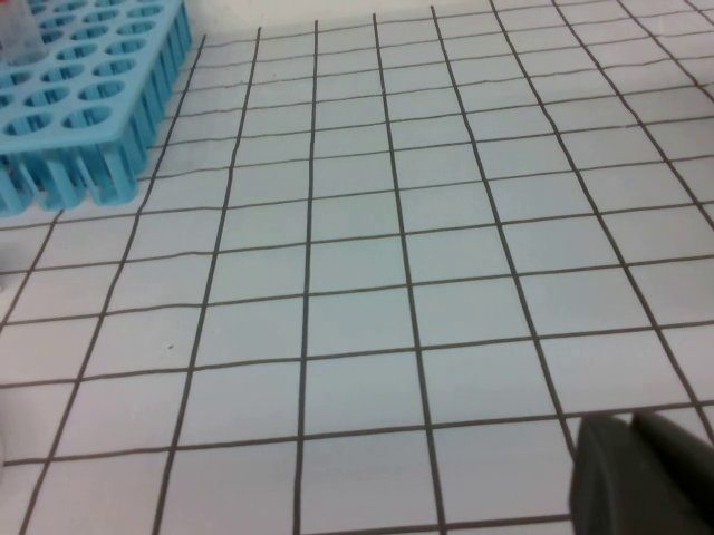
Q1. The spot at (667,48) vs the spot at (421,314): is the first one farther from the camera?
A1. Yes

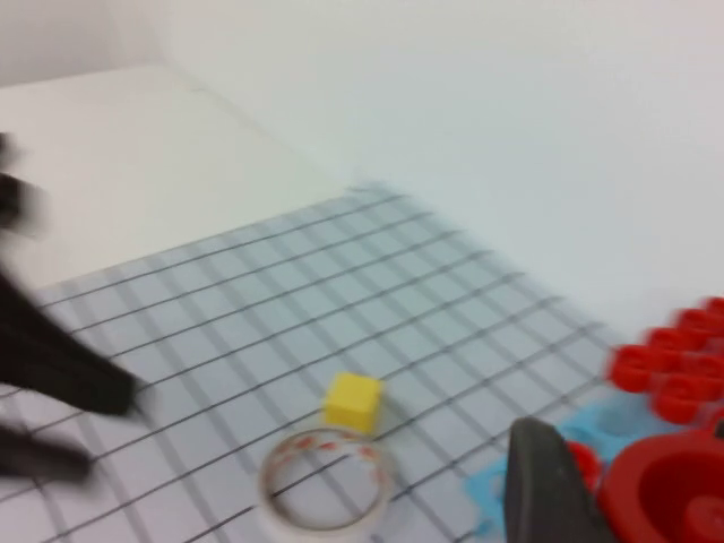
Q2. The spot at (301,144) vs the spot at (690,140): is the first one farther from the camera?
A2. Yes

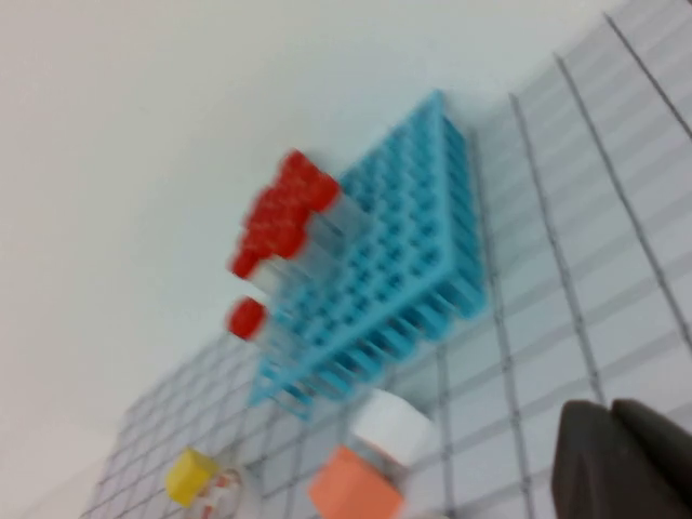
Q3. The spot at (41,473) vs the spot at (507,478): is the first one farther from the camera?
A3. Yes

